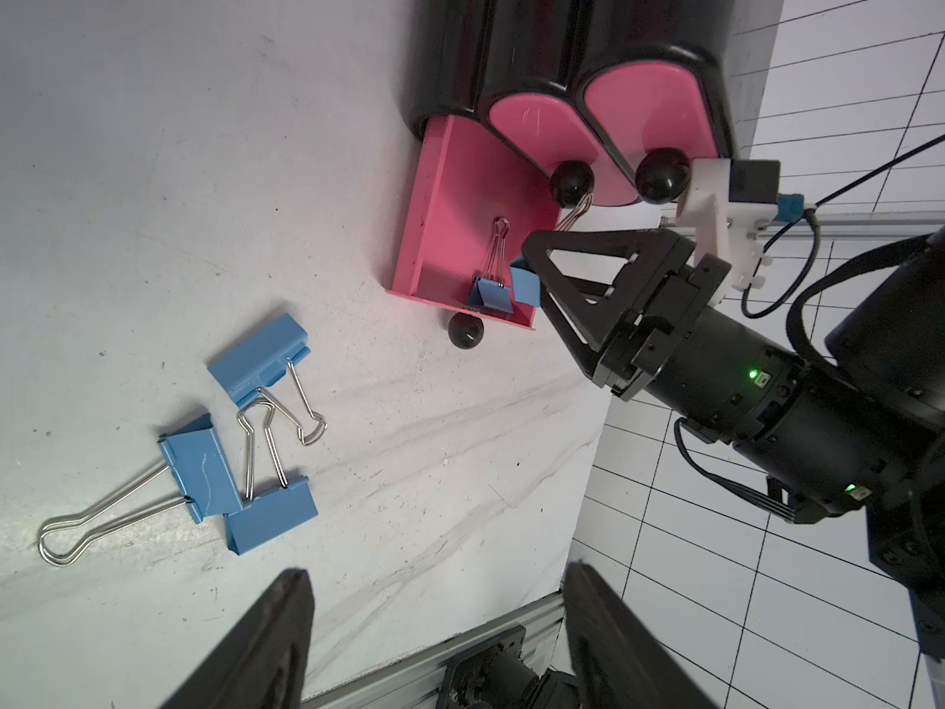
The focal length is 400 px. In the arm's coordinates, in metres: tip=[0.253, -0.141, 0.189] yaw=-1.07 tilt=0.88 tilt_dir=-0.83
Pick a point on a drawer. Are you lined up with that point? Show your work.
Drawer: at (449, 204)
Going straight down, the gripper lands at: (164, 397)
Error right in the picture ≈ 0.215 m
Error up in the picture ≈ 0.095 m
Picture right, in the arm's axes = (cos(yaw), sin(yaw)) = (cos(-1.07), sin(-1.07)) = (0.480, -0.877)
Picture up, in the arm's axes = (-sin(yaw), cos(yaw)) = (0.877, 0.480)
Move = error right * picture right + error up * picture up = 0.215 * (0.480, -0.877) + 0.095 * (0.877, 0.480) = (0.187, -0.143) m
Target = tip + move = (0.253, -0.141) + (0.187, -0.143) = (0.440, -0.284) m
Distance to move = sqrt(0.187^2 + (-0.143)^2) = 0.235 m
Lined up (within 0.02 m)? 0.235 >= 0.02, so no
